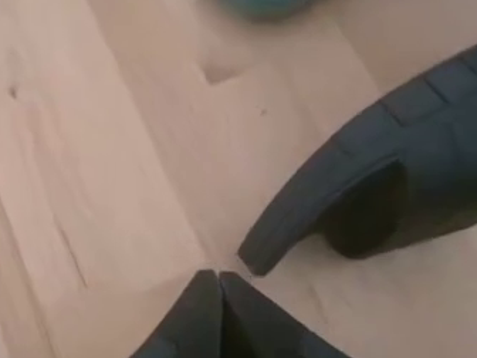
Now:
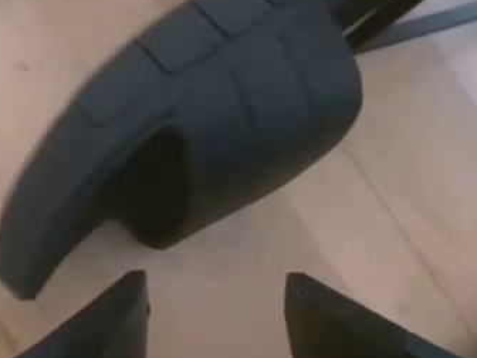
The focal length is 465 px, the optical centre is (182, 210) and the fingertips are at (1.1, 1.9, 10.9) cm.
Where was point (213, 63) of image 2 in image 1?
[435, 120]
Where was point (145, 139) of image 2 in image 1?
[379, 168]
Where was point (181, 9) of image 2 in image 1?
[413, 81]
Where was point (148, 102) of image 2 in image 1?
[384, 143]
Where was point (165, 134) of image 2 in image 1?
[393, 166]
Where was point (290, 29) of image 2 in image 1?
out of view
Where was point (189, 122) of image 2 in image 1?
[412, 161]
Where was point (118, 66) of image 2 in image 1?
[365, 116]
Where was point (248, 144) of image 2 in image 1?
[453, 184]
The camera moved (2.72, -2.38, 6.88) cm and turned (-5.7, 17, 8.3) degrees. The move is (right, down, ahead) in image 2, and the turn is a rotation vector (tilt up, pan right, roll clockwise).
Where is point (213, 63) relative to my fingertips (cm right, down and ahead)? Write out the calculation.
Same point in image 1: (435, 120)
Lens distortion: small
With the camera's turn undone = (435, 120) rotated by (5.7, -17, -8.3) degrees = (264, 59)
Disparity in x = 264 - 213 = 51 px
Pixels from centre = 264 - 182 = 82 px
Depth = (focal length * move right - pixels from centre * move ahead) / disparity = (465 * 2.72 - 82 * 6.88) / 51 = (1264.8 - 564.16) / 51 = 700.64 / 51 = 13.7 cm
Right of the camera = (x - centre x) * depth / focal length = (213 - 182) * 13.7 / 465 = 0.9 cm
Down from the camera = (y - centre y) * depth / focal length = (63 - 210) * 13.7 / 465 = -4.3 cm
Offset = (right, down, depth) - fingertips = (0.9, -4.3, 13.7) - (1.1, 1.9, 10.9) = (-0.2, -6.2, 2.8) cm
Would closing now pinch that exact spot? no
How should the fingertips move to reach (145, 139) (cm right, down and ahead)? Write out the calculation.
Same point in image 1: (379, 168)
Lens distortion: small
With the camera's turn undone = (379, 168) rotated by (5.7, -17, -8.3) degrees = (222, 109)
Disparity in x = 222 - 145 = 77 px
Pixels from centre = 222 - 182 = 40 px
Depth = (focal length * move right - pixels from centre * move ahead) / disparity = (465 * 2.72 - 40 * 6.88) / 77 = (1264.8 - 275.2) / 77 = 989.6 / 77 = 12.9 cm
Right of the camera = (x - centre x) * depth / focal length = (145 - 182) * 12.9 / 465 = -1.0 cm
Down from the camera = (y - centre y) * depth / focal length = (139 - 210) * 12.9 / 465 = -2.0 cm
Offset = (right, down, depth) - fingertips = (-1.0, -2.0, 12.9) - (1.1, 1.9, 10.9) = (-2.1, -3.9, 2.0) cm
Would closing now pinch that exact spot? no
